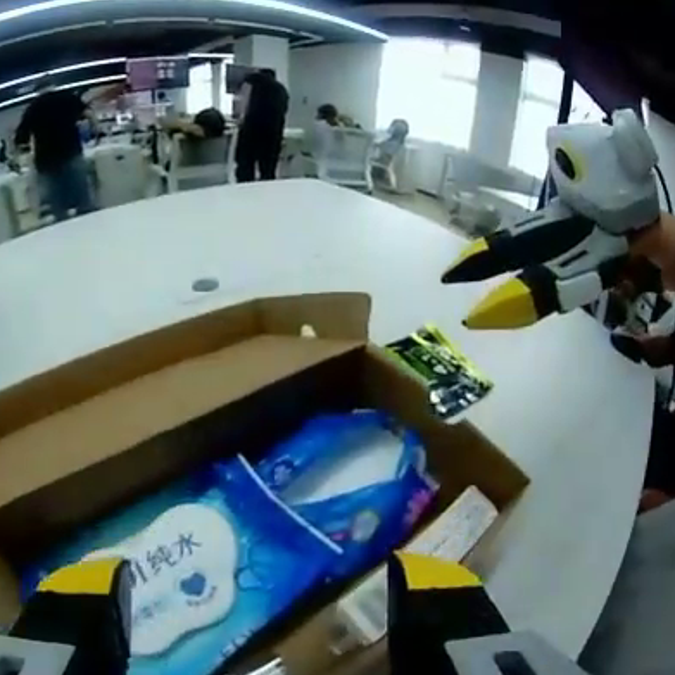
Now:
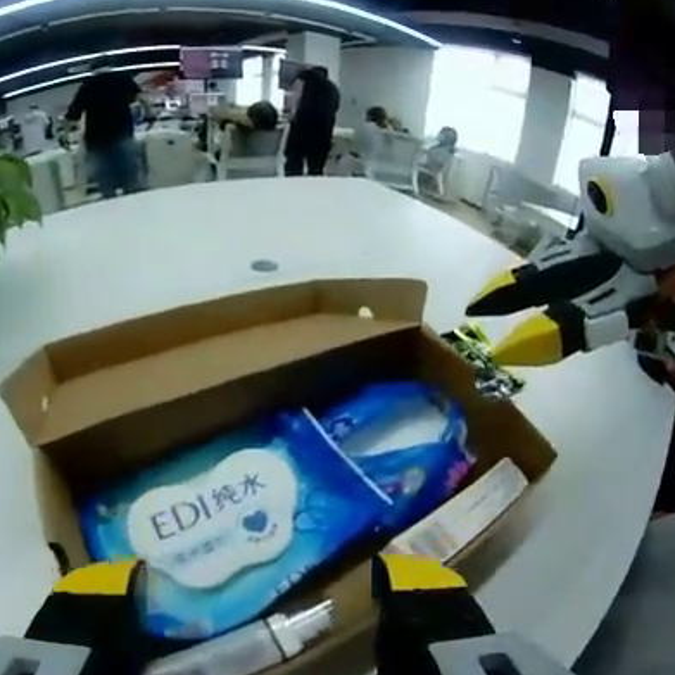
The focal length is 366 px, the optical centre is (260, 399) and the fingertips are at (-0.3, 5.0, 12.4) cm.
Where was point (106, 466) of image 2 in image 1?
[41, 530]
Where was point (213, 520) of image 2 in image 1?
[149, 584]
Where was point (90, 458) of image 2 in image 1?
[23, 525]
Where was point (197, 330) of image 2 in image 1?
[134, 368]
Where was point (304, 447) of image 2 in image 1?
[241, 498]
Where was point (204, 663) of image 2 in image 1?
out of view
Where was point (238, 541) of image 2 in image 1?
[178, 605]
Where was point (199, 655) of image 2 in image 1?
out of view
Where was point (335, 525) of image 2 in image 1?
[281, 581]
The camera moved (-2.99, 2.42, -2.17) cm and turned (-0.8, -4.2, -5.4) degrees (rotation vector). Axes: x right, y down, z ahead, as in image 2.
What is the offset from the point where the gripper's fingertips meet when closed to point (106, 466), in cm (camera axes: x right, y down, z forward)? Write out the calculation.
Match in image 1: (41, 530)
Lens distortion: too large to triangulate
Depth ≈ 21.0 cm
Right of the camera ≈ -9.6 cm
Down from the camera ≈ 4.2 cm
From the fingertips = (right, down, depth) − fingertips = (-9.6, 4.2, 21.0) − (-0.3, 5.0, 12.4) = (-9.3, -0.8, 8.6) cm
Would closing now pinch that exact spot? no
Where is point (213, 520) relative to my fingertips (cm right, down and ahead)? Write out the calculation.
Match in image 1: (149, 584)
Lens distortion: too large to triangulate
Depth ≈ 20.9 cm
Right of the camera ≈ -2.8 cm
Down from the camera ≈ 7.2 cm
From the fingertips = (right, down, depth) − fingertips = (-2.8, 7.2, 20.9) − (-0.3, 5.0, 12.4) = (-2.5, 2.2, 8.5) cm
Would closing now pinch that exact spot? no
